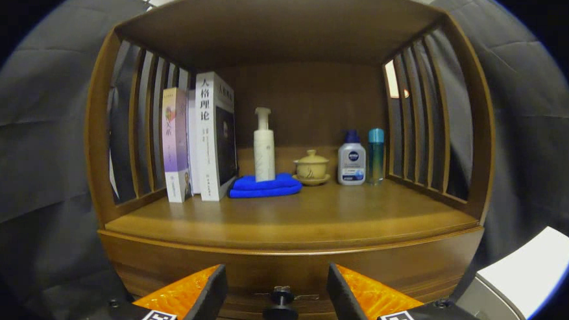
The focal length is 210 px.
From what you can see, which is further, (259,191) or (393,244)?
(259,191)

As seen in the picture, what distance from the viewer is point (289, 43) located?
403 mm

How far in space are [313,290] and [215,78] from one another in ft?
1.330

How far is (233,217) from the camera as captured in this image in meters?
0.269

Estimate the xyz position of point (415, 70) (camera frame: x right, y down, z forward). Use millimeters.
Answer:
(262, -219, 334)

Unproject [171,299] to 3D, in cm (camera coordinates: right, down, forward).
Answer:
(-6.0, 8.1, 7.5)

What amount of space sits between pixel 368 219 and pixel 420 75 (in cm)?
32.4

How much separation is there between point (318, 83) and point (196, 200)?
0.435 m

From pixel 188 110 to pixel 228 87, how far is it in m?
0.121

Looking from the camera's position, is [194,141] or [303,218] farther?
[194,141]

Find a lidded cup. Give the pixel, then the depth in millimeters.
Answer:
(311, 167), 440 millimeters

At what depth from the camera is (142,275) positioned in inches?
7.64

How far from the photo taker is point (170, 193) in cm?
34.2

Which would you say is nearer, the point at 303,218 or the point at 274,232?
the point at 274,232

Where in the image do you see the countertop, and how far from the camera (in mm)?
(309,214), 275 mm

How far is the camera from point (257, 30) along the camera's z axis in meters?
0.331

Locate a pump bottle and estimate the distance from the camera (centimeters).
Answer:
(264,147), 43.9 centimeters

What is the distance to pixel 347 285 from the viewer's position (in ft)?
0.327

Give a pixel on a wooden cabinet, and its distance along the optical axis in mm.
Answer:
[290, 246], 193 mm

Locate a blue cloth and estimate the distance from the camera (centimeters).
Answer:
(264, 186), 38.0 centimeters

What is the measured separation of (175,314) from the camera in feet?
0.202

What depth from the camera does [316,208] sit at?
0.300 m
